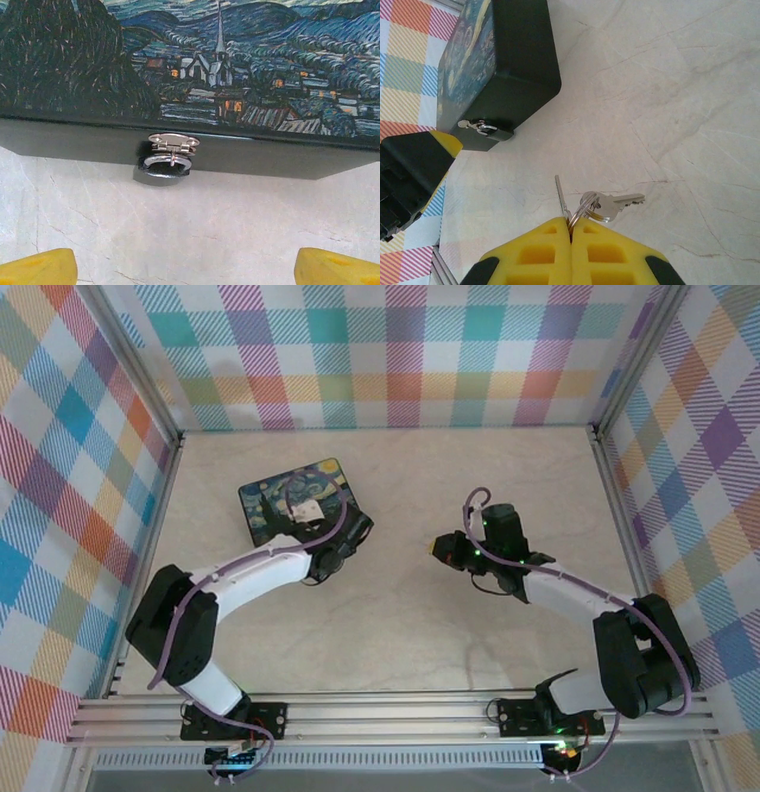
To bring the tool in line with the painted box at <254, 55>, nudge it right.
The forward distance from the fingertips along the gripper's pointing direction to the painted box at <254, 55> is 68 millimetres.
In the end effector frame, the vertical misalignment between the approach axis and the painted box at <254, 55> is 63 millimetres up.
